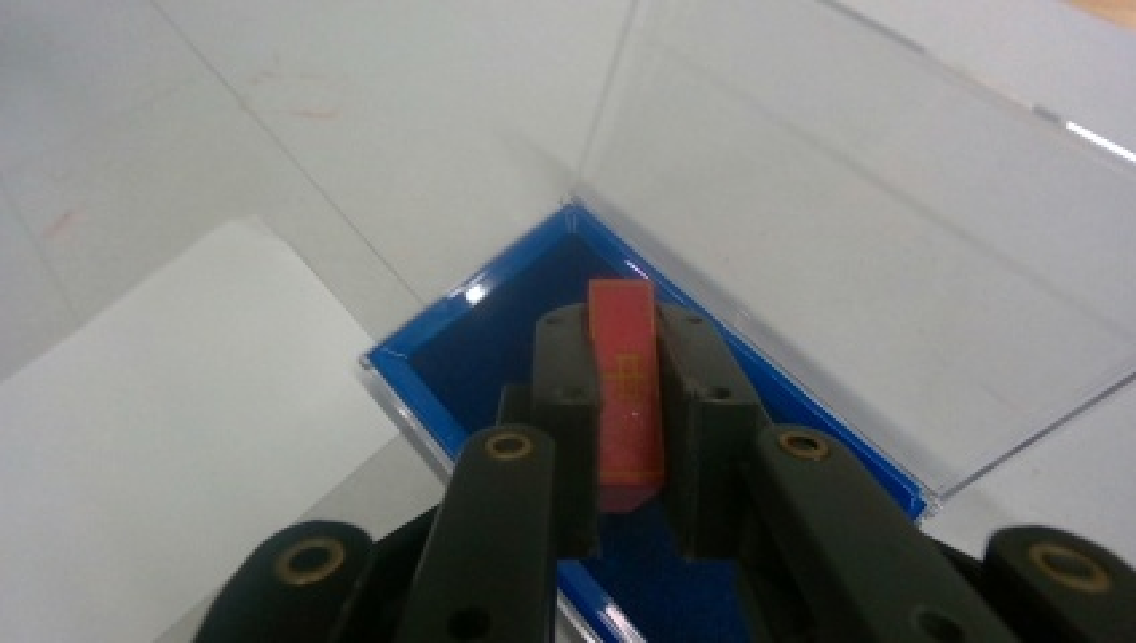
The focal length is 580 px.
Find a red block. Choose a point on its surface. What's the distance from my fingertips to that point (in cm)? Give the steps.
Where the fingertips would meet: pixel (612, 354), depth ≈ 11.2 cm
Red block: pixel (620, 298), depth ≈ 10.3 cm
Forward = object depth - fingertip depth = 10.3 - 11.2 = -0.9 cm
Right of the fingertips ≈ 0.1 cm
Down from the fingertips ≈ -1.0 cm
Straight-line distance = √(forward² + right² + down²) = √((-0.9)² + 0.1² + (-1.0)²) = 1.3 cm
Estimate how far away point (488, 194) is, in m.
0.217
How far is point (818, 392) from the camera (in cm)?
17.7
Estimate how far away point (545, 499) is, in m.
0.062
